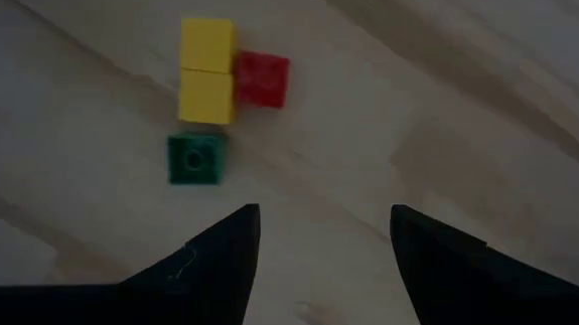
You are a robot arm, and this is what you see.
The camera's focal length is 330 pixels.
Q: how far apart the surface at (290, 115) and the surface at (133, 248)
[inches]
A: Approximately 5.9 inches
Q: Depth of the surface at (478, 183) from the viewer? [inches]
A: Approximately 9.5 inches
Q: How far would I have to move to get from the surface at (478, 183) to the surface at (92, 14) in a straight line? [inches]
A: Approximately 11.6 inches
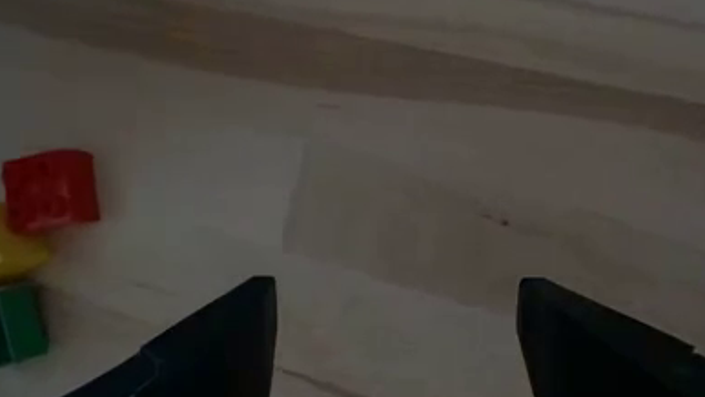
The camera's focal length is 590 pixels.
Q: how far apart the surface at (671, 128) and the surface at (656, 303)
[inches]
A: Approximately 2.5 inches
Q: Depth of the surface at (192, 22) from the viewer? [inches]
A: Approximately 10.0 inches
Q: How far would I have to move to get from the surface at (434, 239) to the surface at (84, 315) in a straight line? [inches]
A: Approximately 6.3 inches
